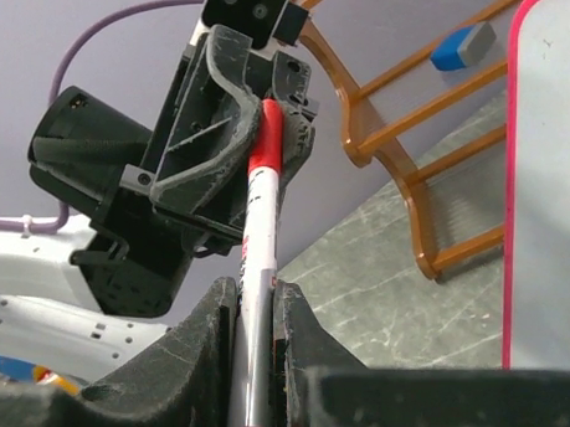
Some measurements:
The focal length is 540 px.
Q1. Is the surface at (555, 163) more than 100 mm from where the picture was taken?
A1. Yep.

Q2. Of the surface at (178, 409) and the surface at (132, 158), which lies nearer to the camera?
A2. The surface at (178, 409).

Q3. What's the depth to the surface at (551, 20) (mm)?
A3. Roughly 264 mm.

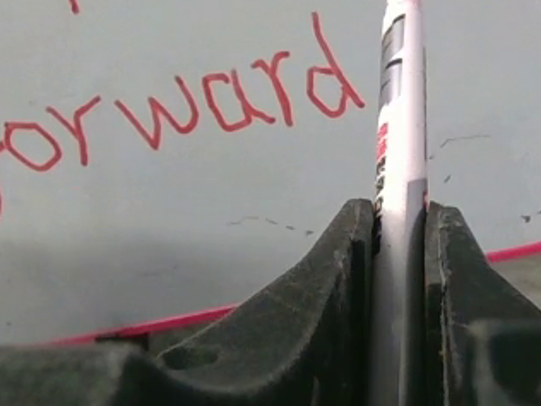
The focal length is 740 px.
Q4. Is the surface at (142, 283) more than 700 mm from where the picture was taken?
A4. Nope.

Q5. Of the surface at (98, 305) and the surface at (380, 324), which lies nearer to the camera?
A5. The surface at (380, 324).

Q6. What's the depth to the surface at (134, 57) (mm)?
A6. Roughly 347 mm.

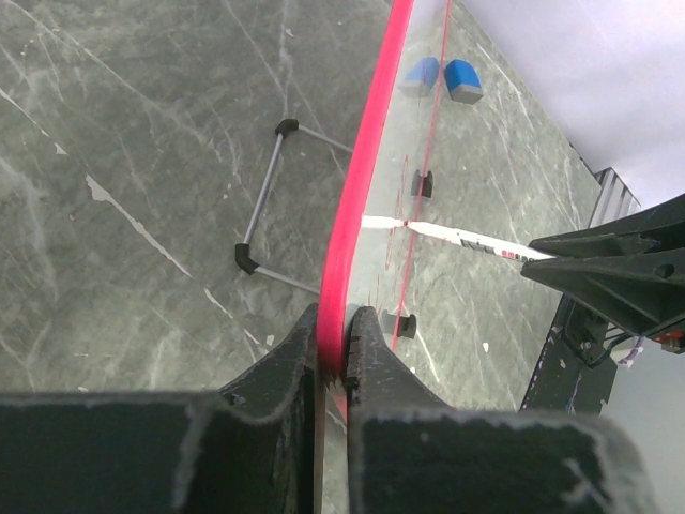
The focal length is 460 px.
Q7. Is the surface at (470, 274) more than 300 mm from where the picture was taken?
A7. Yep.

Q8. Of the surface at (169, 30) and the surface at (18, 211), which lies nearer to the camera?
A8. The surface at (18, 211).

Q9. What's the depth to the surface at (465, 198) (mm)?
A9. Roughly 538 mm.

